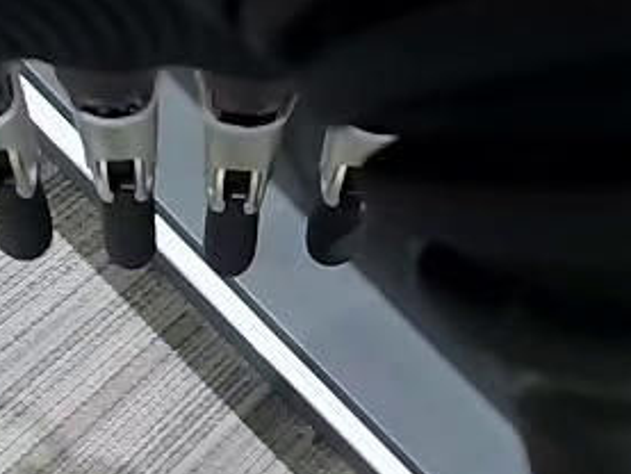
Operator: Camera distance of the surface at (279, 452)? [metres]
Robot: 0.554 m
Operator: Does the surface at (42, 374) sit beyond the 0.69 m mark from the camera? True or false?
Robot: False
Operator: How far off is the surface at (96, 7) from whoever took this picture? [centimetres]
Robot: 8.0 cm
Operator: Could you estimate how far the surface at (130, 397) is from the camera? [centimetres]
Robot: 54.3 cm
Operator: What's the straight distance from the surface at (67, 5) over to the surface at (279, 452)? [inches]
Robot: 20.2 in
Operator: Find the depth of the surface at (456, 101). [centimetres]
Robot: 6.4 cm
